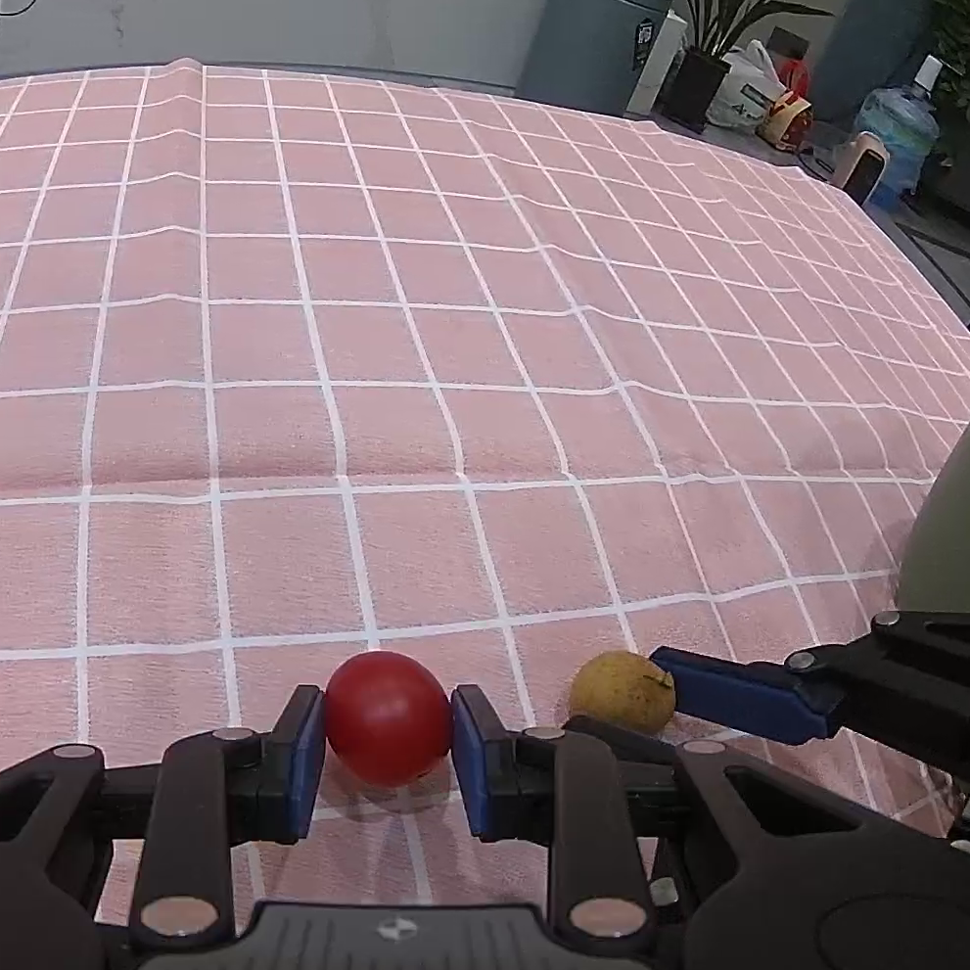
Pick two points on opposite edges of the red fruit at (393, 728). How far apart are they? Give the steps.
Real size ≈ 2.9 cm
Endpoints: (348, 660), (425, 775)
Apparent size = √((425 - 348)² + (775 - 660)²) = 138 px
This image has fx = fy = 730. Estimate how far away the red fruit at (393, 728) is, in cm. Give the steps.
Depth = focal length × real size / apparent size = 730 × 2.9 / 138 = 15.3 cm
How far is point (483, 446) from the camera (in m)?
0.242
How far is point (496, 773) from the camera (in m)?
0.104
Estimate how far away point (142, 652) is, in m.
0.178
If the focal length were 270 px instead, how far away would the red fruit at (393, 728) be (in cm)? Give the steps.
Depth = focal length × real size / apparent size = 270 × 2.9 / 138 = 5.7 cm
